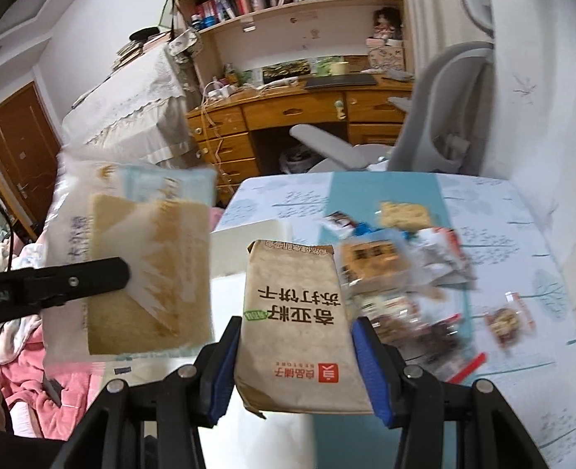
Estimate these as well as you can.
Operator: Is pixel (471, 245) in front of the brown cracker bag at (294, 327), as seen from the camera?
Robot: No
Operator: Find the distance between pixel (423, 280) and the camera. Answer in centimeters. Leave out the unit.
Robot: 27.6
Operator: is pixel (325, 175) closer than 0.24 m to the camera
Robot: No
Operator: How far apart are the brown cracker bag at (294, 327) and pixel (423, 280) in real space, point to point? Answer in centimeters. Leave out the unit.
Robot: 23.1
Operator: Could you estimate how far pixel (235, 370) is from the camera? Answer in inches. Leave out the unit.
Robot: 3.7
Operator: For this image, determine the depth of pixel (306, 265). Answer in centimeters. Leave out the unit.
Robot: 15.5
